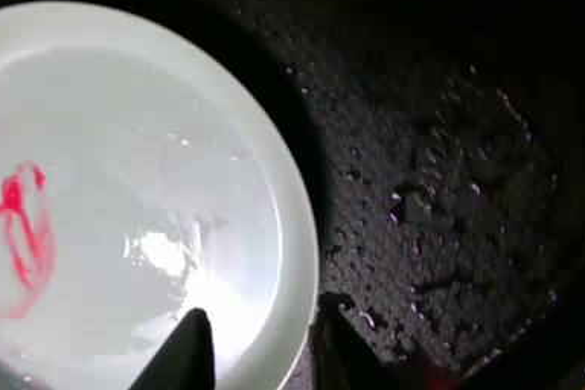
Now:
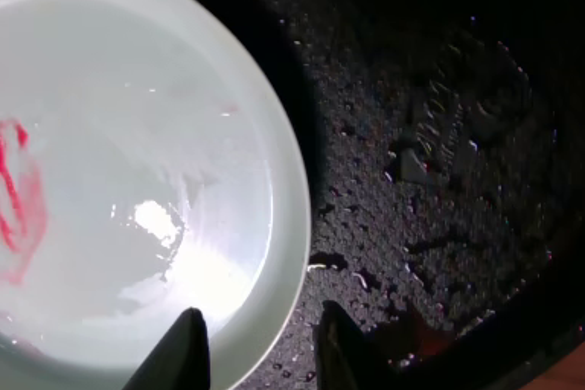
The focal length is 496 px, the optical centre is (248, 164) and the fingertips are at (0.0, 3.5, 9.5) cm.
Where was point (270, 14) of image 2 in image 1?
[278, 64]
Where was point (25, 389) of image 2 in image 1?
out of view
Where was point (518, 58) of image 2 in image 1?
[517, 106]
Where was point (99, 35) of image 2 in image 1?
[115, 84]
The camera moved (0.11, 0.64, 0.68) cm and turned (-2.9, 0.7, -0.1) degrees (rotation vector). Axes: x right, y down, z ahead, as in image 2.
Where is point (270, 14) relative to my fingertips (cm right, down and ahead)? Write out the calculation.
Match in image 1: (278, 64)
Lens distortion: small
Corrected for the turn = (278, 64) rotated by (2.9, -0.7, 0.1) degrees = (272, 38)
Disparity in y = 38 - 14 = 24 px
Pixels from centre = 38 - 164 = -126 px
Depth = (focal length * move down - pixels from centre * move ahead) / disparity = (496 * 0.64 - (-126) * 0.68) / 24 = (317.44 - (-85.68)) / 24 = 403.12 / 24 = 16.8 cm
Right of the camera = (x - centre x) * depth / focal length = (270 - 248) * 16.8 / 496 = 0.7 cm
Down from the camera = (y - centre y) * depth / focal length = (14 - 164) * 16.8 / 496 = -5.1 cm
From the fingertips = (right, down, depth) - fingertips = (0.7, -5.1, 16.8) - (0.0, 3.5, 9.5) = (0.7, -8.6, 7.3) cm
Between the fingers? no
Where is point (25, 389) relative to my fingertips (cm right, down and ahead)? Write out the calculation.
Match in image 1: out of view, so can't triangulate
Depth by eye ~ 21.5 cm
Right of the camera ~ -9.8 cm
Down from the camera ~ 9.9 cm
From the fingertips = (right, down, depth) - fingertips = (-9.8, 9.9, 21.5) - (0.0, 3.5, 9.5) = (-9.8, 6.4, 12.0) cm
Between the fingers? no
